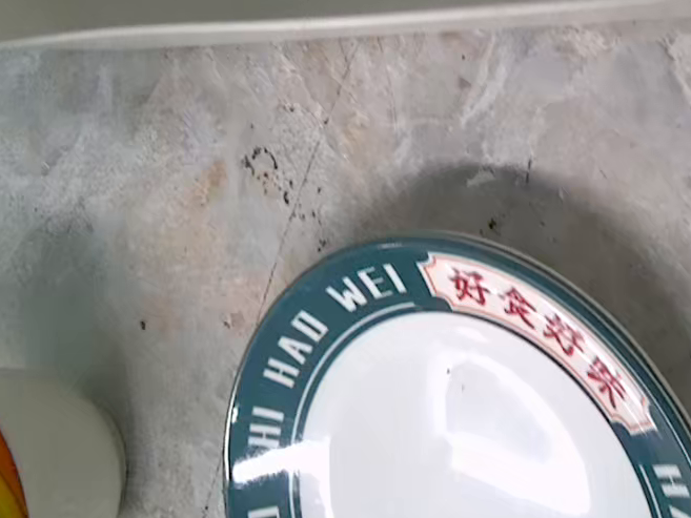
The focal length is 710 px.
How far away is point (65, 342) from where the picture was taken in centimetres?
43.0

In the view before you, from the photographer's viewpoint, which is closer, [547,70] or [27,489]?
[547,70]

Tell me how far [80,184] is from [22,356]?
4.45 inches

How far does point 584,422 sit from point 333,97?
0.15 m

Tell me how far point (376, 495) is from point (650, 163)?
166mm

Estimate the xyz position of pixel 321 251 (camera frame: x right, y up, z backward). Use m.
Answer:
(-0.007, 0.004, -0.303)

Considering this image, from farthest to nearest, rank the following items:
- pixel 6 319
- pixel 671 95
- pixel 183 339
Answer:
pixel 6 319 → pixel 183 339 → pixel 671 95

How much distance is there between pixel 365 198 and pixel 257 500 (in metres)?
0.12

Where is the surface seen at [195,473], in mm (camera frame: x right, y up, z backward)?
(-67, -94, -374)

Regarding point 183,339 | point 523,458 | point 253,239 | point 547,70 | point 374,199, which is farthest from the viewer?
point 183,339

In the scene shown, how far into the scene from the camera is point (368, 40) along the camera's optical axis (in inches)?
10.66

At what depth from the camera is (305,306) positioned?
27.5 cm

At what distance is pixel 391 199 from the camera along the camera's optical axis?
0.903 ft

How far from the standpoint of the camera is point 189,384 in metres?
0.37

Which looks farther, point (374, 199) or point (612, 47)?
point (374, 199)

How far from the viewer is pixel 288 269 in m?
0.32

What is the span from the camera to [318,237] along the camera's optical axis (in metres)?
0.30

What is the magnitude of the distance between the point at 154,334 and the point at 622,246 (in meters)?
0.24

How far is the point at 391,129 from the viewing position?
0.886ft

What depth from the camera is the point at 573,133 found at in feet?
0.73

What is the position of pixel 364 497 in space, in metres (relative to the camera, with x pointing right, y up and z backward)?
(0.011, -0.088, -0.298)

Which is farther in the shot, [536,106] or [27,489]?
[27,489]
